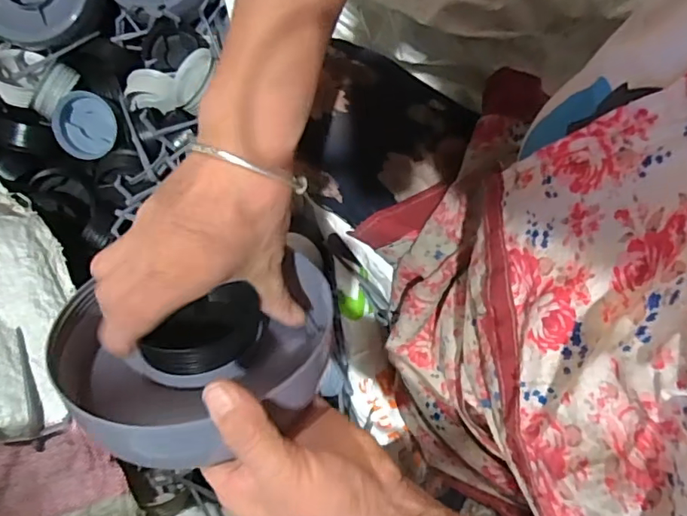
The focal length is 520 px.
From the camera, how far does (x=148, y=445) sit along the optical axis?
0.254 m

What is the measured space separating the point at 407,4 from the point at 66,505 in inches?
22.62

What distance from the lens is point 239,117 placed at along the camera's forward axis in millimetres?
258

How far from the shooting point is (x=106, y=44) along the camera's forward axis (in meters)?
0.629

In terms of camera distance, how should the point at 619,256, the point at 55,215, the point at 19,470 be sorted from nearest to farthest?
1. the point at 619,256
2. the point at 19,470
3. the point at 55,215

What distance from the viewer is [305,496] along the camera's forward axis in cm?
23.6

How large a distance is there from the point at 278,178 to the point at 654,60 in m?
0.173

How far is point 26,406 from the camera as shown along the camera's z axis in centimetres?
48.6

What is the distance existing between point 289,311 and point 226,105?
12.7cm

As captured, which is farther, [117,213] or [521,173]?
[117,213]

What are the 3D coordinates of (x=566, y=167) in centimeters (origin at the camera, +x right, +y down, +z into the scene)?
(10.3, -4.2, 23.8)

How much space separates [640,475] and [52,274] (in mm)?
514

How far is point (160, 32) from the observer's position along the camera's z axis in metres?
0.649

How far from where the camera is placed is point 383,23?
0.646 m

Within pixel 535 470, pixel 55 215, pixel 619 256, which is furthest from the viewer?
pixel 55 215

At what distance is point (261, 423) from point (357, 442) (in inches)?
2.67

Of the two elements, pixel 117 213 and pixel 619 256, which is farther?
pixel 117 213

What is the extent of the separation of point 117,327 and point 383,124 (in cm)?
23.1

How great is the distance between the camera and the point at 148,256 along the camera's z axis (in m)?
0.262

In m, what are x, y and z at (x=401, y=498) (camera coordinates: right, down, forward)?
(0.030, 0.124, 0.266)

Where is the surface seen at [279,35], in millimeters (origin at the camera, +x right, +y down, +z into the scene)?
(-31, -108, 253)

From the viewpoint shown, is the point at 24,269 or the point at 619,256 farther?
the point at 24,269

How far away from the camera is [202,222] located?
0.261 meters
